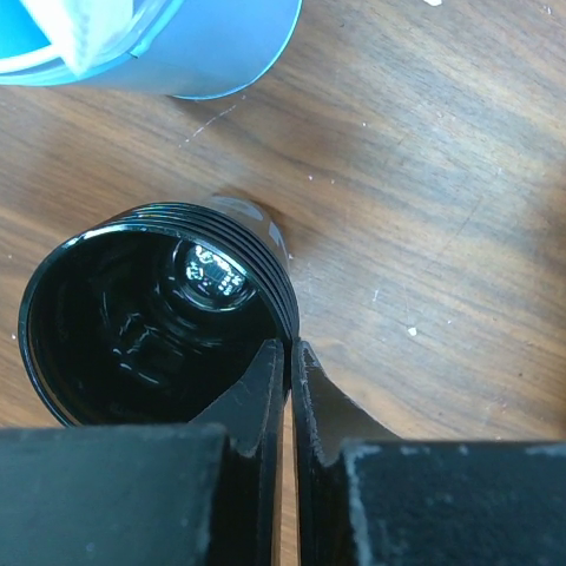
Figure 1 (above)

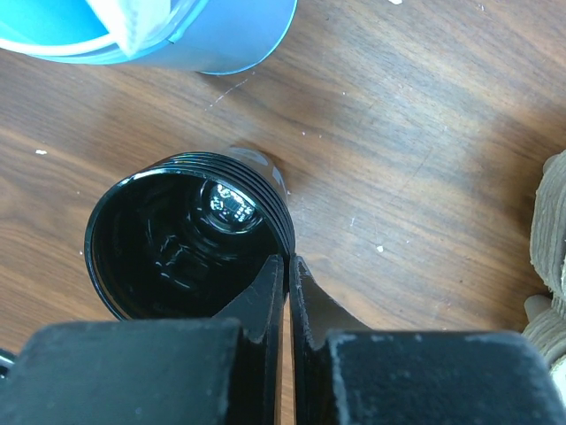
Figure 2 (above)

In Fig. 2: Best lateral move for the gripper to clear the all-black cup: right.
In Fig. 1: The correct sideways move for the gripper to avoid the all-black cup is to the right.
